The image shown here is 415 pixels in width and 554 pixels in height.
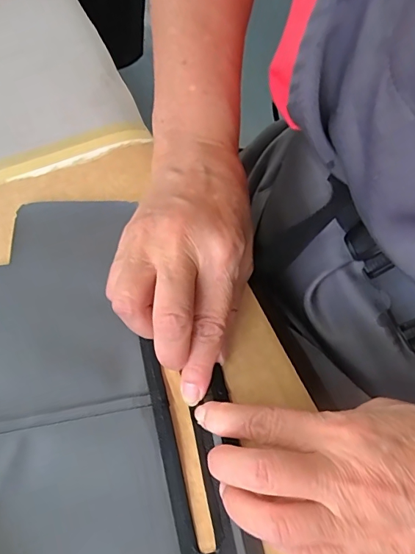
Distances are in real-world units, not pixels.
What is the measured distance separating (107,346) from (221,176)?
0.122 m

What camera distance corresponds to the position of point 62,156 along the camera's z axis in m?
0.312

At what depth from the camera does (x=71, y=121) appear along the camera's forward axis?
32.7cm

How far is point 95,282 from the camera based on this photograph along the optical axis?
269mm

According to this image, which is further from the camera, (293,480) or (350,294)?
(350,294)

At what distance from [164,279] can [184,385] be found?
0.068 m

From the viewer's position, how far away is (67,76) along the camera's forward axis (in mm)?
344

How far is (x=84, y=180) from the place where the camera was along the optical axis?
0.306m

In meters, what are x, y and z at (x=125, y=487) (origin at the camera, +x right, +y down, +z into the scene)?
(-0.045, 0.117, 0.222)

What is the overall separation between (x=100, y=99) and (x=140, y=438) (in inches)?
10.13

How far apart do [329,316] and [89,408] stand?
0.164 meters

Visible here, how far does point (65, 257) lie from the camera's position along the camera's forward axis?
10.83 inches

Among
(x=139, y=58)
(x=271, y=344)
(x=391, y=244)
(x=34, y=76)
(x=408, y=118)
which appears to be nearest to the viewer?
(x=408, y=118)

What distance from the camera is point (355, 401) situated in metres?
0.292

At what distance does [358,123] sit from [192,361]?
14.1cm

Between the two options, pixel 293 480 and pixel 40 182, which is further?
pixel 40 182

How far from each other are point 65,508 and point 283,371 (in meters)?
0.151

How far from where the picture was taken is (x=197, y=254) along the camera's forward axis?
227 millimetres

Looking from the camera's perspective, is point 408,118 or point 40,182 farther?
point 40,182

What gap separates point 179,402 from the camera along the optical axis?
249 millimetres

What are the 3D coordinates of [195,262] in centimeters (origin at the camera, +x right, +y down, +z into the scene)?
(-0.8, -0.7, 22.7)

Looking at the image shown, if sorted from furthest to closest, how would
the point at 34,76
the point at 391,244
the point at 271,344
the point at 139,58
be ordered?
the point at 139,58, the point at 34,76, the point at 271,344, the point at 391,244

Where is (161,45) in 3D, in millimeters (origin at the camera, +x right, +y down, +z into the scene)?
(-32, -146, 294)
